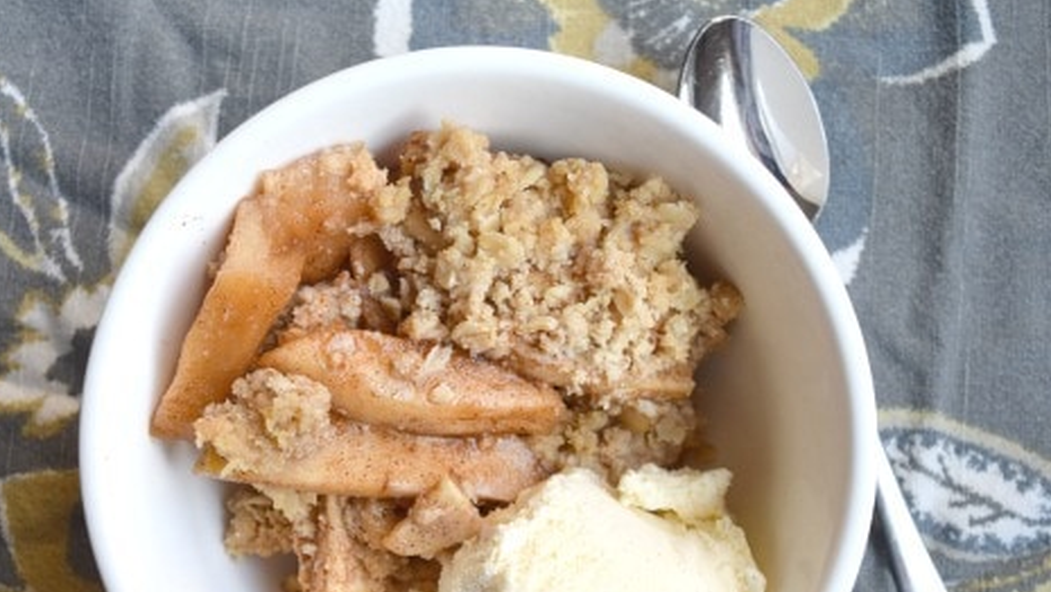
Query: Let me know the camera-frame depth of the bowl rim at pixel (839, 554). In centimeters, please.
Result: 38.0cm
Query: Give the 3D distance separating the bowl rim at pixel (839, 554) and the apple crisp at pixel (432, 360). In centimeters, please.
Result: 8.7cm
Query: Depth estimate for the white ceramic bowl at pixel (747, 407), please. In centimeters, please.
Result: 41.3cm
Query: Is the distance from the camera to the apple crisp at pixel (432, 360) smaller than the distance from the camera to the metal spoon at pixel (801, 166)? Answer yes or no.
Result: yes
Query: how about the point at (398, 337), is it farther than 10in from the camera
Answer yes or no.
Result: yes
